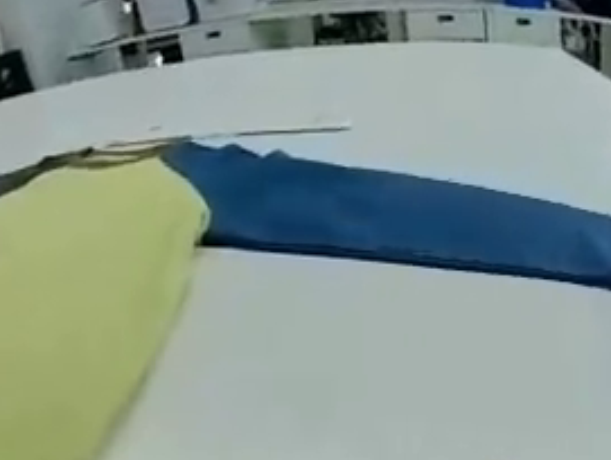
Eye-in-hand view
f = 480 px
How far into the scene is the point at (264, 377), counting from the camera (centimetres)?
19cm

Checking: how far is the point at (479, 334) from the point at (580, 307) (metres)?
0.06m

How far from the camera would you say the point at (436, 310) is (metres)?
0.22m

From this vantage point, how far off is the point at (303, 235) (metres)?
0.30m

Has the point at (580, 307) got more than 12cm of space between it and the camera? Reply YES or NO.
YES

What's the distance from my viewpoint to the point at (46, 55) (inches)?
99in

